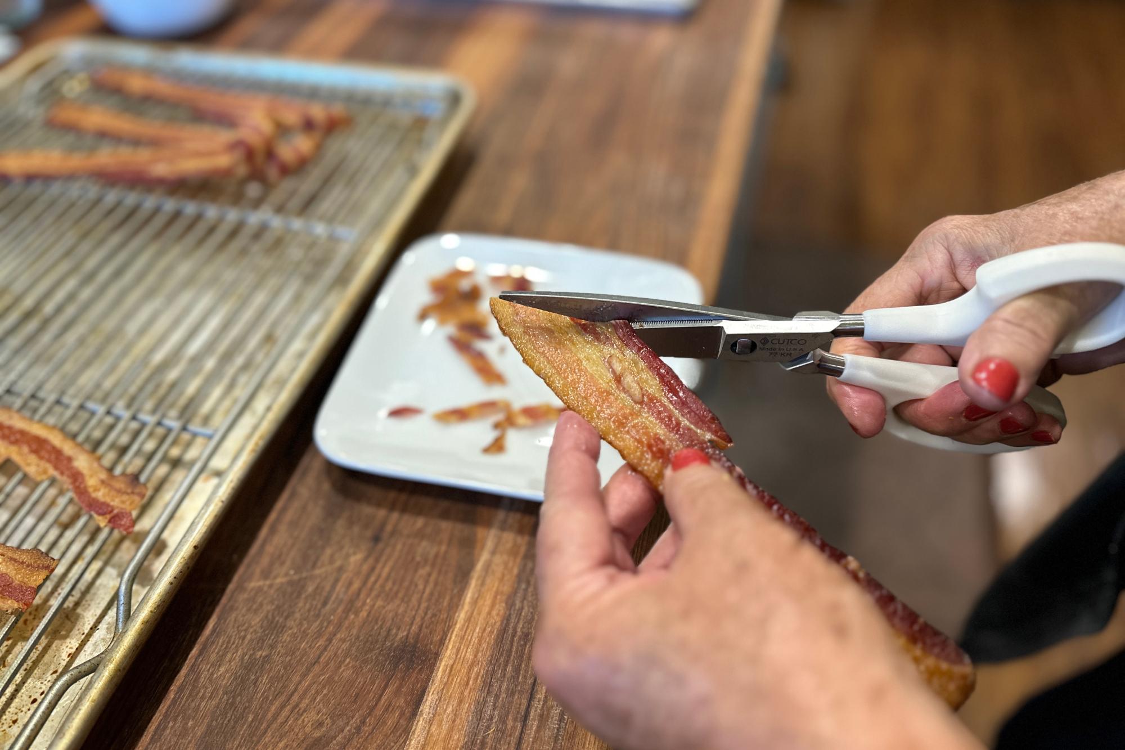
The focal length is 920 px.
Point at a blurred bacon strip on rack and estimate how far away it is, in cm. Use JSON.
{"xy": [224, 99], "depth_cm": 56.7}
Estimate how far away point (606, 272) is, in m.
0.446
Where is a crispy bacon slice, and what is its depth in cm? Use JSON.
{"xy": [679, 423], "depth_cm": 32.4}
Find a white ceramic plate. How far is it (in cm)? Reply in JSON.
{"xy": [450, 383], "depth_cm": 40.9}
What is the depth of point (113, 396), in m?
0.400
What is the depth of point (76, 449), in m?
0.368
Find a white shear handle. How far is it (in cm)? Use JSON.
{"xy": [922, 386], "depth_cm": 33.0}
